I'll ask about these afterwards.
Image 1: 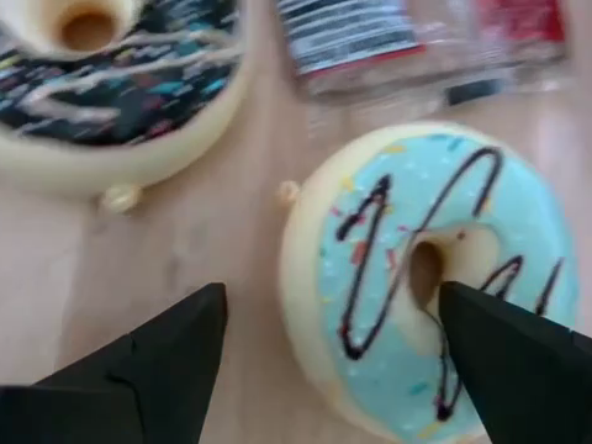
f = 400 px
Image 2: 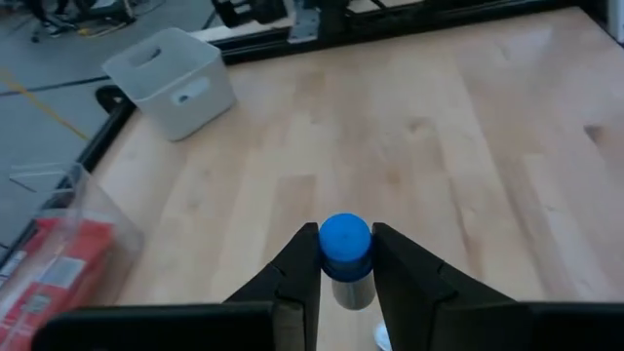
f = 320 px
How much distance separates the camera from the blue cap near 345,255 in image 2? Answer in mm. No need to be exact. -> Roughly 92 millimetres from the viewpoint.
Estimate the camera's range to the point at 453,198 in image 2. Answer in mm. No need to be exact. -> Depth: 304 millimetres.
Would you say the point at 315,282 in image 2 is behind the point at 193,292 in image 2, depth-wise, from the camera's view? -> no
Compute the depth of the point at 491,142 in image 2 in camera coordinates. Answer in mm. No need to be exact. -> Roughly 335 millimetres from the viewpoint.
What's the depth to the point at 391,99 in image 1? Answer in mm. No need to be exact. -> Around 122 millimetres.
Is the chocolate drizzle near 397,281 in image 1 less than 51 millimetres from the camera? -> no
